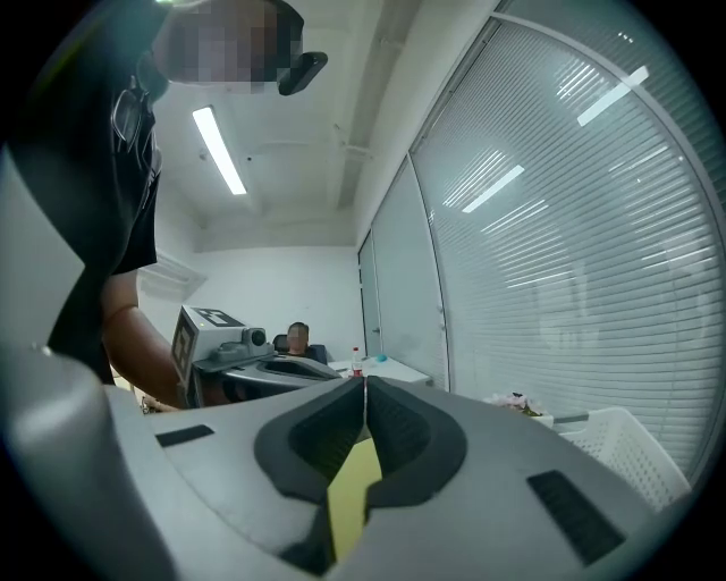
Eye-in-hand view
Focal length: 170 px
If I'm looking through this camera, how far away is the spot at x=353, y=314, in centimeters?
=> ~274.9 centimeters
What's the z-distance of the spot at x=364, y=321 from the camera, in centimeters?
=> ~267.9 centimeters
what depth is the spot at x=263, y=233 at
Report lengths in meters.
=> ~2.730 meters
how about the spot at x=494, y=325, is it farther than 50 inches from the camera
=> nope
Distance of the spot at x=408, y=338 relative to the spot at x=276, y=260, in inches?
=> ~97.4 inches
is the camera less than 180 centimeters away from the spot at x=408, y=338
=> yep
